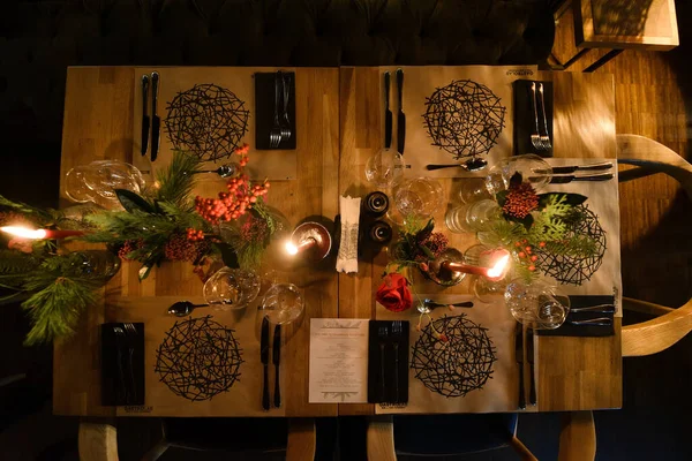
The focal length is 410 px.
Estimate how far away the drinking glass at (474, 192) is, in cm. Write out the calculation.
Edges: (457, 195), (492, 195)
Actual size across the view ~ 12.5 cm
Apparent size = 492 - 457 = 35 px
Distance = focal length * actual size / apparent size = 410 * 12.5 / 35 = 146.4 cm
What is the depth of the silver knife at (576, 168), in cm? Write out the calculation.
Edges: (533, 172), (612, 166)
Actual size across the view ~ 29.2 cm
Apparent size = sqrt((612 - 533)**2 + (172 - 166)**2) = 79 px
Distance = focal length * actual size / apparent size = 410 * 29.2 / 79 = 151.5 cm
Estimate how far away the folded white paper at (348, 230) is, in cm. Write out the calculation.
Edges: (350, 196), (346, 273)
Actual size across the view ~ 26.8 cm
Apparent size = sqrt((350 - 346)**2 + (273 - 196)**2) = 77 px
Distance = focal length * actual size / apparent size = 410 * 26.8 / 77 = 142.7 cm
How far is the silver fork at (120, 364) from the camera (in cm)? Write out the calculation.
Edges: (118, 326), (123, 401)
Actual size across the view ~ 26.1 cm
Apparent size = sqrt((123 - 118)**2 + (401 - 326)**2) = 75 px
Distance = focal length * actual size / apparent size = 410 * 26.1 / 75 = 142.7 cm
